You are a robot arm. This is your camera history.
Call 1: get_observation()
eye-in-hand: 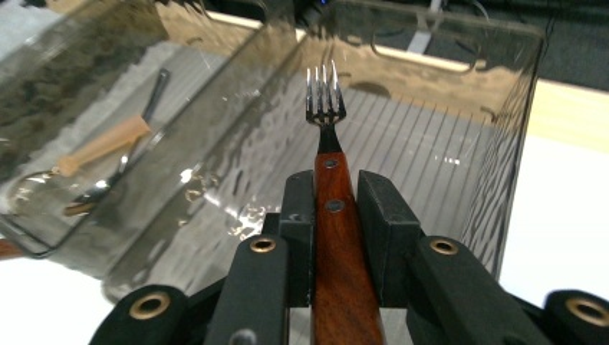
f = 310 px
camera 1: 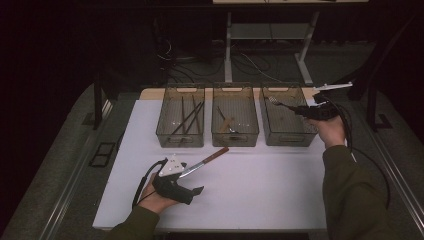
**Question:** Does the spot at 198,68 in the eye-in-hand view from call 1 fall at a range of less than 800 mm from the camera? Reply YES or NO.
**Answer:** YES

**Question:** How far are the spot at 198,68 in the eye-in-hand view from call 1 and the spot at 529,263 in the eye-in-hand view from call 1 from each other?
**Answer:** Around 342 mm.

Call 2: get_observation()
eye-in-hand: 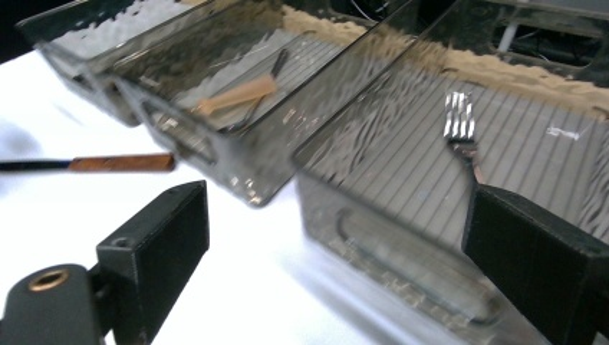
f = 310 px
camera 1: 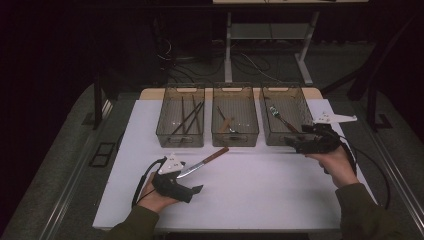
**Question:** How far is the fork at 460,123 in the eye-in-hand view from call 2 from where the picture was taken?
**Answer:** I'd say 280 mm.

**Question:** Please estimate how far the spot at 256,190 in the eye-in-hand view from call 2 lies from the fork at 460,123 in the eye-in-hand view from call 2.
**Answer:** Around 192 mm, point to point.

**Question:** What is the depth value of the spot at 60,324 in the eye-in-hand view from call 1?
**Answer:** Somewhere near 208 mm.

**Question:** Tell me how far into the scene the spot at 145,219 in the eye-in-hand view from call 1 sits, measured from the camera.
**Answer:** 202 mm from the camera.

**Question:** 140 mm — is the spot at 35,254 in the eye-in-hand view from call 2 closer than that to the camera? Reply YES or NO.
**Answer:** NO

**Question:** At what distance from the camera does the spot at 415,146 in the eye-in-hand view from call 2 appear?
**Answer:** Depth: 267 mm.

